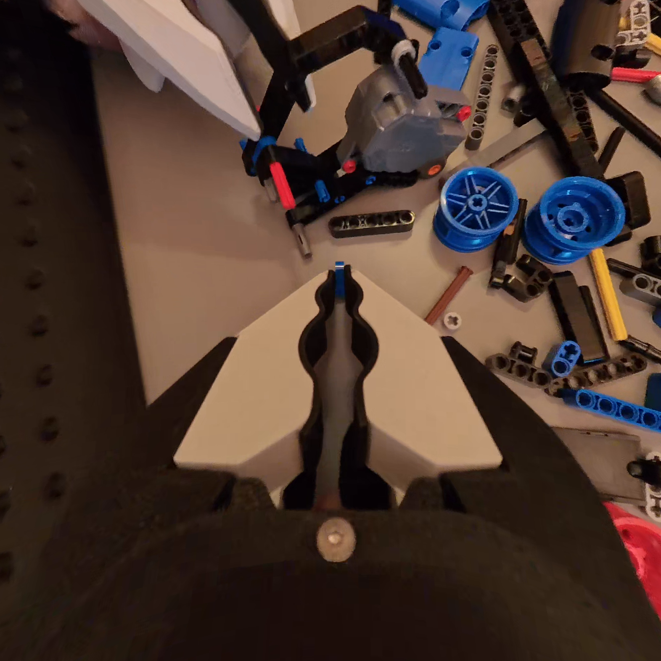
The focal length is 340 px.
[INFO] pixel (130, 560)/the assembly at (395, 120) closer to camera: pixel (130, 560)
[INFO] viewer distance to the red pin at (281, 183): 4.9 in
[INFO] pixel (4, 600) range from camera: 5.2 in
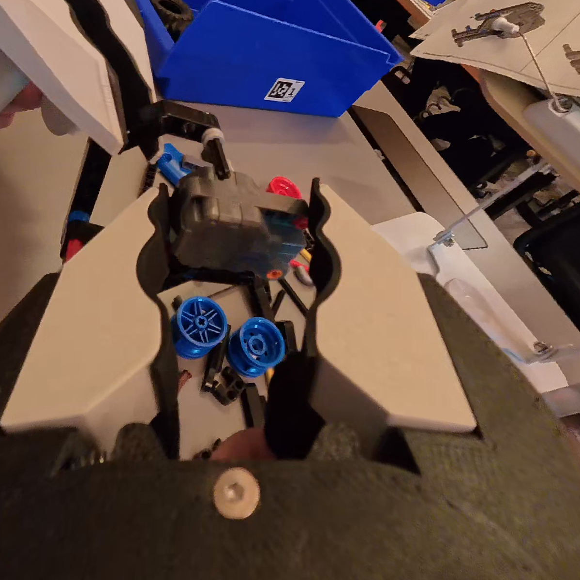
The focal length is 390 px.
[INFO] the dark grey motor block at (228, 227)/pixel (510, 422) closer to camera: pixel (510, 422)
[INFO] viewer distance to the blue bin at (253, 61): 12.8 in
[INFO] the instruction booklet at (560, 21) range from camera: 11.2 in
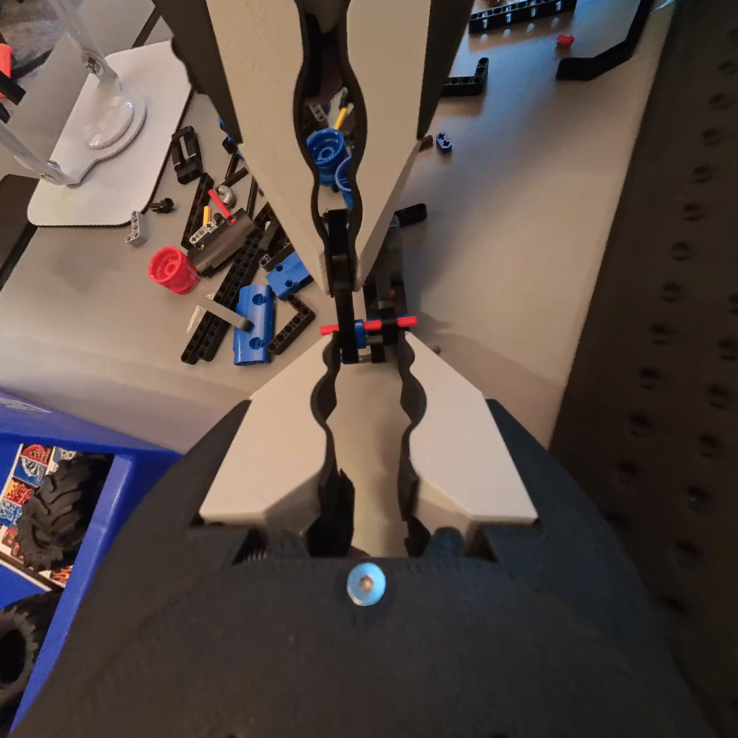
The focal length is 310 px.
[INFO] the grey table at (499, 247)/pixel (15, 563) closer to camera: the grey table at (499, 247)
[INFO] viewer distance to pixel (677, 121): 6.4 in
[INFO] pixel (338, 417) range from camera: 7.4 in
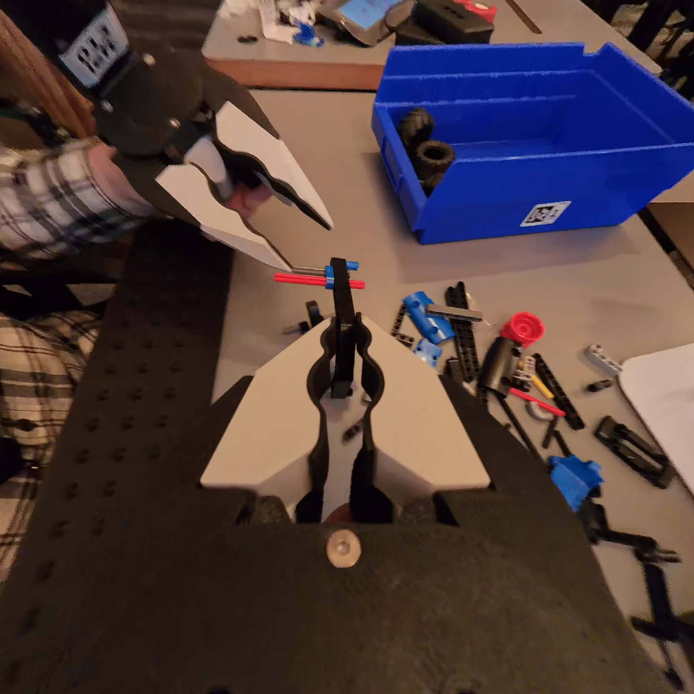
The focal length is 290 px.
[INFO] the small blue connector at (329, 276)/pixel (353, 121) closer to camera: the small blue connector at (329, 276)
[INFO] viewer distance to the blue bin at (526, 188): 10.7 in
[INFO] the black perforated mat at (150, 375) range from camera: 9.0 in
